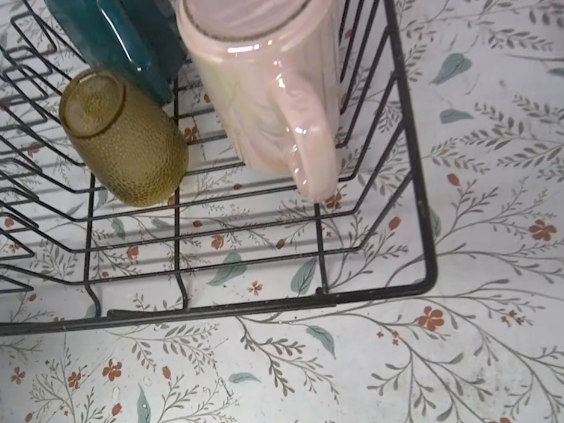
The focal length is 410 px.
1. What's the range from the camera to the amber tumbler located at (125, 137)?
269 millimetres.
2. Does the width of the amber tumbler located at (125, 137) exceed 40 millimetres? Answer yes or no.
Yes.
